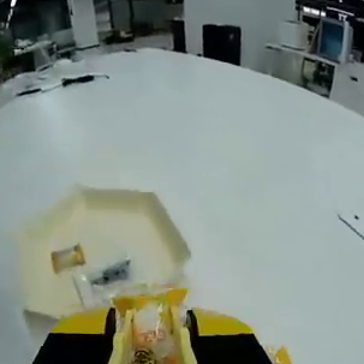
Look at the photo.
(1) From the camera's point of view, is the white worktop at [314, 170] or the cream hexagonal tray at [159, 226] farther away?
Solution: The white worktop
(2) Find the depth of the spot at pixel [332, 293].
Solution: 26 cm
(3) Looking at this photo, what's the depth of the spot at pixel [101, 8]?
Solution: 485 cm
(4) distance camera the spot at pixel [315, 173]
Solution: 45 cm
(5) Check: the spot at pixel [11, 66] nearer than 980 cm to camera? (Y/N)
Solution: Y
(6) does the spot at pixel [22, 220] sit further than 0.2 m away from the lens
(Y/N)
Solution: Y
